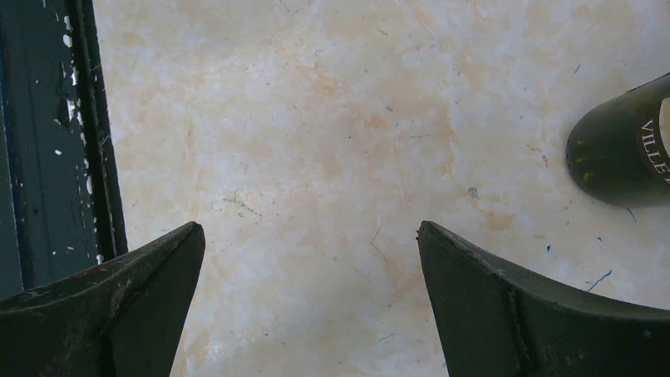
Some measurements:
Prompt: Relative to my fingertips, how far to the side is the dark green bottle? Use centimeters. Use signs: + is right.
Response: 17.1

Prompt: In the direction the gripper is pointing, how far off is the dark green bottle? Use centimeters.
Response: 6.3

